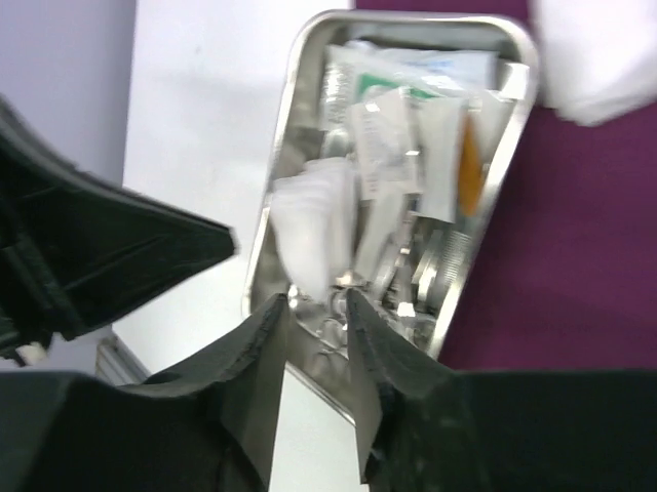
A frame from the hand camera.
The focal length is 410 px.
The horizontal offset in the image from the tool tip to the shiny tray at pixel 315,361 is 0.6 cm left.
The distance separating the purple cloth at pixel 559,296 from the fingertips is 14.1 cm.
From the viewpoint of this photo, the shiny tray is 30.5 cm away.
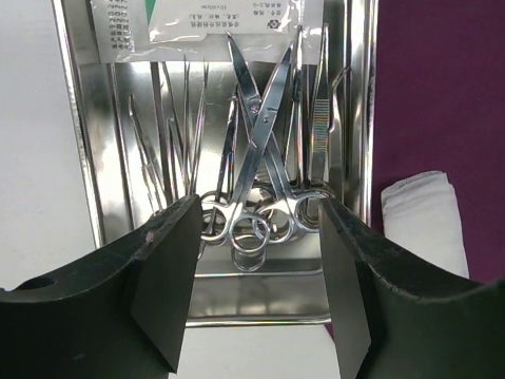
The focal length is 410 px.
The horizontal offset in the image from the tool tip to the purple cloth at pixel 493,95 is 14.4 cm right.
From the viewpoint of this photo, the purple cloth is 25.7 cm away.
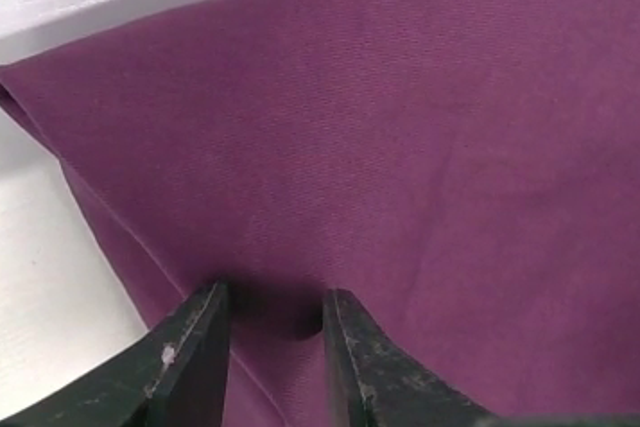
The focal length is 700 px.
The horizontal offset in the image from the tool tip to the purple cloth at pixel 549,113 is 8.1 cm right.
From the viewpoint of this photo, the purple cloth is 21.1 cm away.
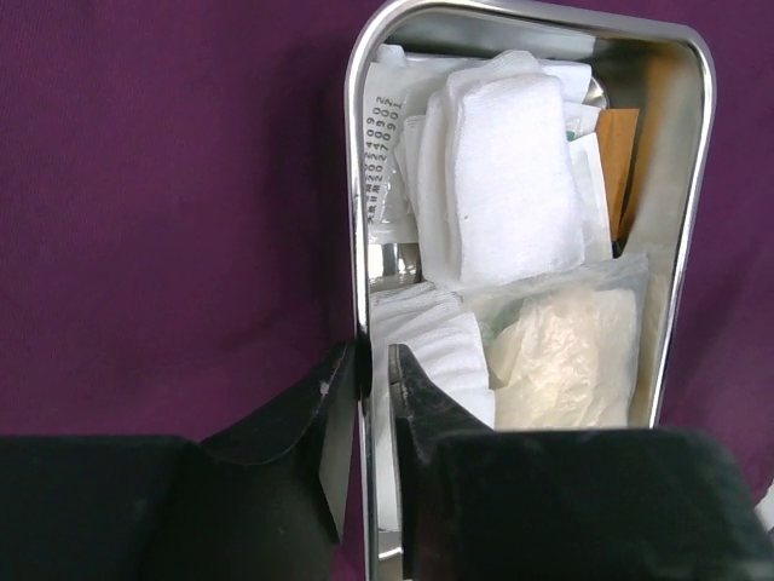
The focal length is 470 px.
The horizontal offset in the image from the tool tip to the purple cloth at pixel 171,224 is 6.4 cm left.
From the viewpoint of this photo, the purple cloth at pixel 171,224 is 15.1 cm away.
